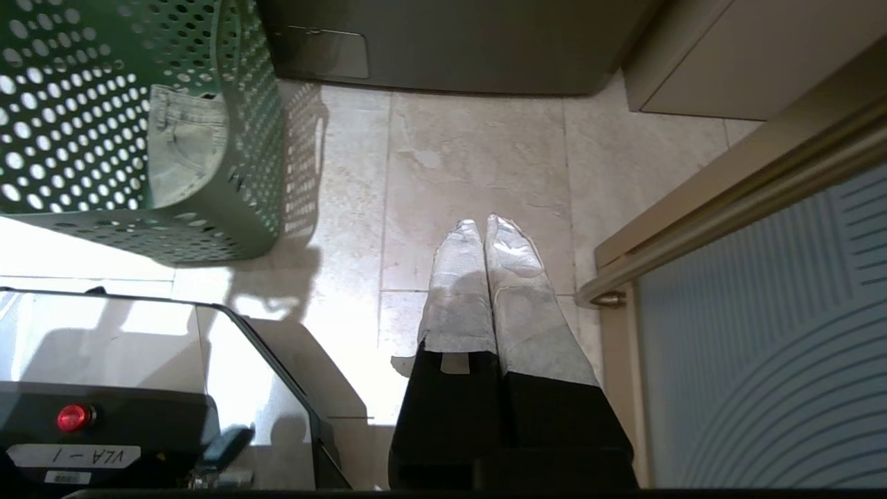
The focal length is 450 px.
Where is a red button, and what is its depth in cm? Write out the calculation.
Pixel: (75, 416)
Edges: (57, 418), (91, 418)
Size in pixels = 91 - 57 = 34 px
True size ≈ 3.3 cm
Distance from the camera = focal length * true size / size in pixels = 450 * 3.3 / 34 = 43.7 cm
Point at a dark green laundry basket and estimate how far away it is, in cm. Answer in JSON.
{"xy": [91, 49], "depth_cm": 63.7}
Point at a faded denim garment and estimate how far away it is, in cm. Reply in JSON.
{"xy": [186, 116], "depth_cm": 68.9}
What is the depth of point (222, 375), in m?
0.47
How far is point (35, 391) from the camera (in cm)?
45.0
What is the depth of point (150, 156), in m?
0.70
